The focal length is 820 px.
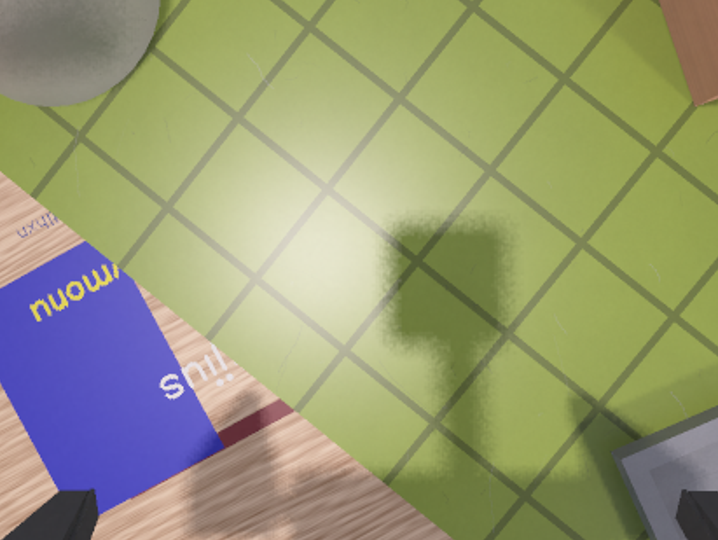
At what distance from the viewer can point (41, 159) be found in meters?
0.305

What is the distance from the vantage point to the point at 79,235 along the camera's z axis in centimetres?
30.5

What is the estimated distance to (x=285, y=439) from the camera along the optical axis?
0.305m

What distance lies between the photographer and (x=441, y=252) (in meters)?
0.303

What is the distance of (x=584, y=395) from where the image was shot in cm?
30.2

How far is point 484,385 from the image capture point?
303 millimetres

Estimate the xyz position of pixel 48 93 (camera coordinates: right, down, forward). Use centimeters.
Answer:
(-10.9, -6.2, 28.4)

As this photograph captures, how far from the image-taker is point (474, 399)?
303 mm

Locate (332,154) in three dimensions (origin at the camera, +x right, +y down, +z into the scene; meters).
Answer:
(-0.010, -0.043, 0.303)

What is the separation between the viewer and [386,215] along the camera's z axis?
303 mm

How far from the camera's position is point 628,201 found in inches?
11.89
